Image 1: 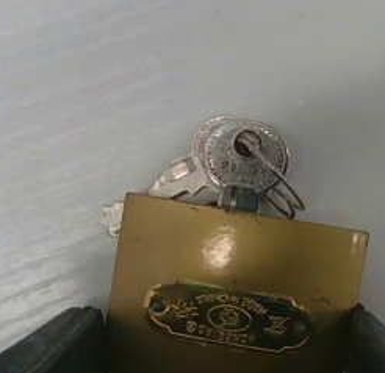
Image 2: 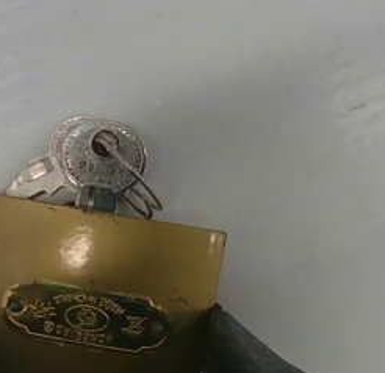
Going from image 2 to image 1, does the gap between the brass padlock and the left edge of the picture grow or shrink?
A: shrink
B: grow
B
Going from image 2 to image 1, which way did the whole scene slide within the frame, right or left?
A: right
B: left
A
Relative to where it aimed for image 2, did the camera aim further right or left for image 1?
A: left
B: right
A
